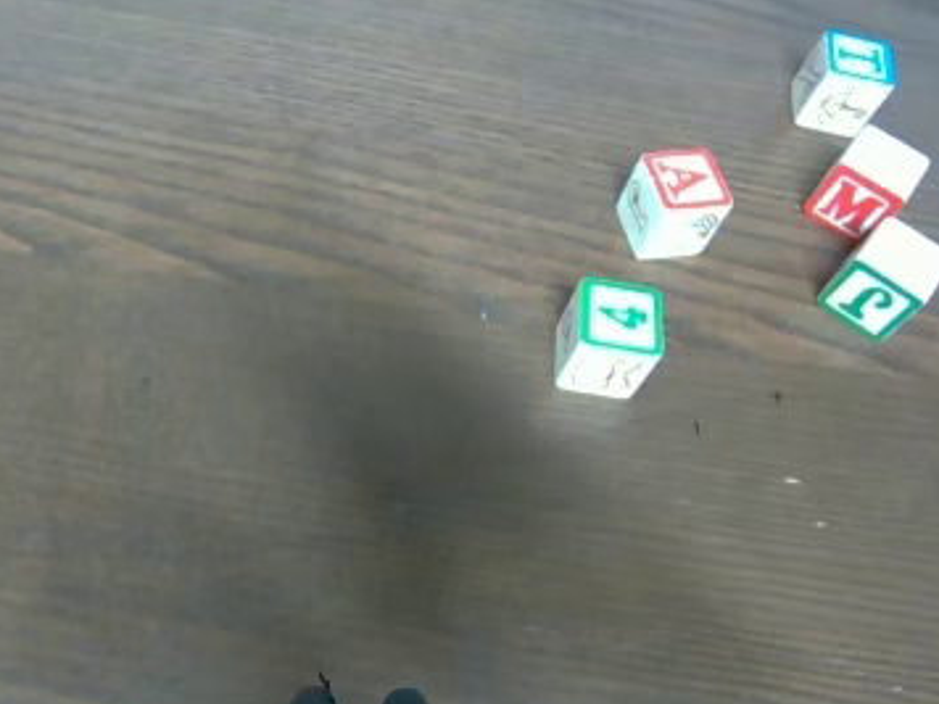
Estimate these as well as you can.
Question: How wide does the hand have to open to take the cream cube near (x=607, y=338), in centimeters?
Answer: I'd say 3.7 cm.

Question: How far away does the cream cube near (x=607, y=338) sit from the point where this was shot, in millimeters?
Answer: 295 mm or so.

